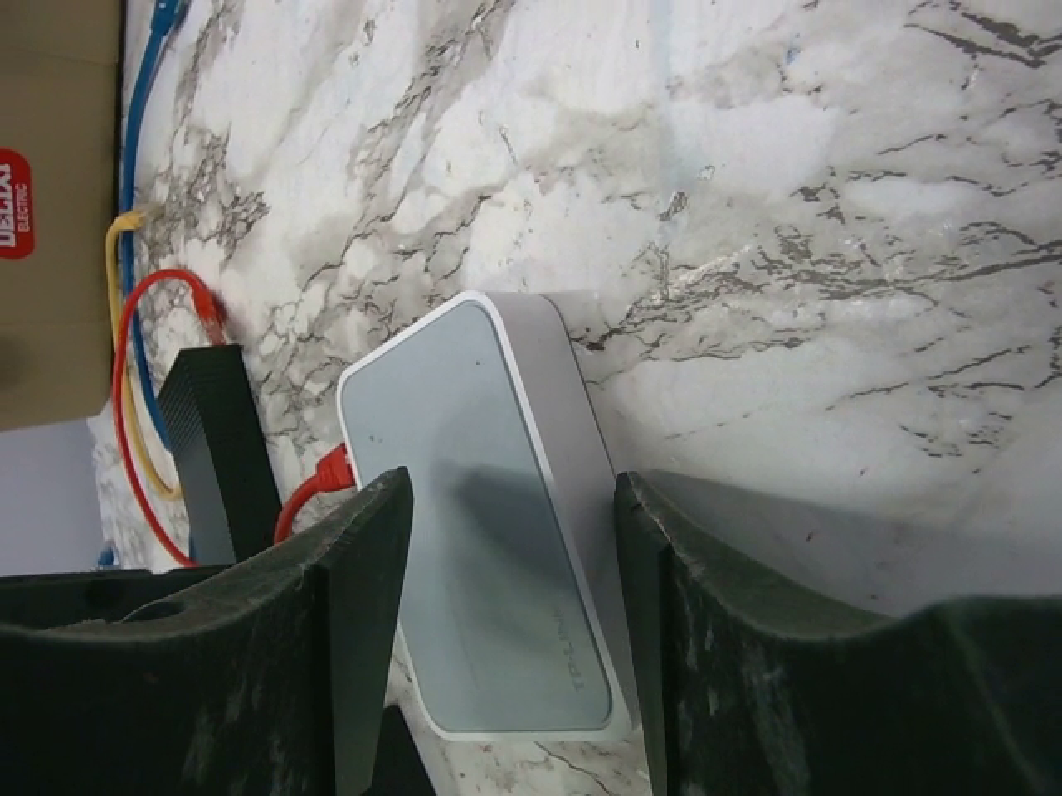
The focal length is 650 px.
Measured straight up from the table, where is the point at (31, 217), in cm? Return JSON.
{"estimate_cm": 5.5}
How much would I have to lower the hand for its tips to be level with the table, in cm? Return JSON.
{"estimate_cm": 2.2}
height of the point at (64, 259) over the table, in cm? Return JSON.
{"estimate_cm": 3.7}
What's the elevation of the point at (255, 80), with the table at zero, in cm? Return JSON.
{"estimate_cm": 0.0}
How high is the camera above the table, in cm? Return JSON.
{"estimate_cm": 11.7}
